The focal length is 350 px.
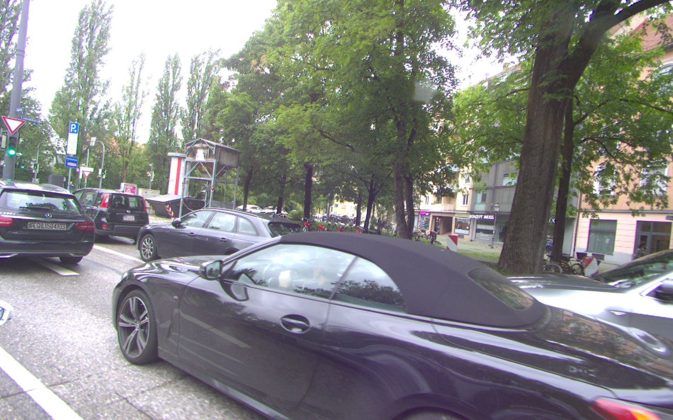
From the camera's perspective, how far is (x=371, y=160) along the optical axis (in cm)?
1149

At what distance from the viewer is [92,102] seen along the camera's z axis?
47851 millimetres

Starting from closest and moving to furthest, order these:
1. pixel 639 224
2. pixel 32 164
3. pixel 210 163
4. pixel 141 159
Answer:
pixel 210 163 → pixel 639 224 → pixel 32 164 → pixel 141 159

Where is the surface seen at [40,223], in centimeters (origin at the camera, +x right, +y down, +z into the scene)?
(-483, 7, 562)

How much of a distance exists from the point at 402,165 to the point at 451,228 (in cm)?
4071

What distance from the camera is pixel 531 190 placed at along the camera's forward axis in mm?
9103

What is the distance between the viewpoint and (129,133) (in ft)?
192

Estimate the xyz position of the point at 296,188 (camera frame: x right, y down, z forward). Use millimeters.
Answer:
(-3735, -2694, 31037)

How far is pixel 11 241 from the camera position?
5301mm

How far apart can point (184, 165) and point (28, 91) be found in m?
36.0

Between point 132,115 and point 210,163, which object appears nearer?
point 210,163

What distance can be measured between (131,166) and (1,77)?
24021 mm

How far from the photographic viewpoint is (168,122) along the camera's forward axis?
60795 millimetres

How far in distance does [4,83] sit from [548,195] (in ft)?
188

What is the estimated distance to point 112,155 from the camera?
58426 millimetres

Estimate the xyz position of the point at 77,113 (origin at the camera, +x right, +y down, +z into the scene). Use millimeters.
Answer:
(-34993, -13723, 46526)

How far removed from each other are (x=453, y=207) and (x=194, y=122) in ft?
168

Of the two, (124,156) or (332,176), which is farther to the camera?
(124,156)

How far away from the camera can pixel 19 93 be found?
138ft

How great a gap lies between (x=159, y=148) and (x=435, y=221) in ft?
159

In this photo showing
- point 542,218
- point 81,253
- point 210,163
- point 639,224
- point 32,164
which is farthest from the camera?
point 32,164

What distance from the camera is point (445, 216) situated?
51.0 meters

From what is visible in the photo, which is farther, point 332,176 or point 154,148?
point 154,148
